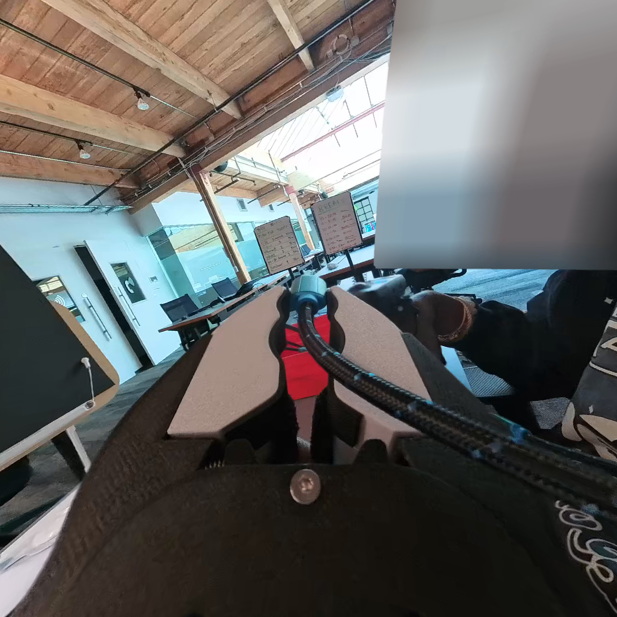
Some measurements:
- more remote of point (227, 312) and point (194, 147): point (194, 147)
- distance point (605, 525) to point (28, 425) (mm): 684
- depth at point (168, 2) (mm): 2365
- more remote of point (28, 425) and point (605, 525): point (28, 425)
- camera depth of point (442, 340) (mm): 352
- point (227, 312) to point (442, 340) straight line (mm): 2670
- lens-to-point (21, 437) distance (mm): 387
